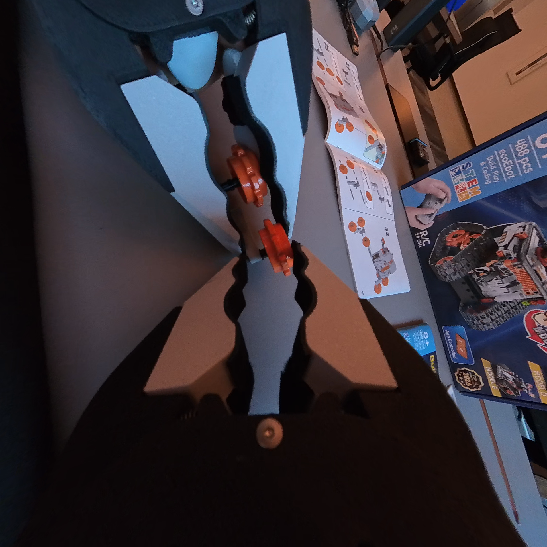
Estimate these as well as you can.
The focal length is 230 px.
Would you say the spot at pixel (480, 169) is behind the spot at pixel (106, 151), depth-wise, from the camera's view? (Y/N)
Y

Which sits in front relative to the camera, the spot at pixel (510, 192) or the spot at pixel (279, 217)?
the spot at pixel (279, 217)

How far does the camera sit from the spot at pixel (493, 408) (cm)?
40.7 centimeters

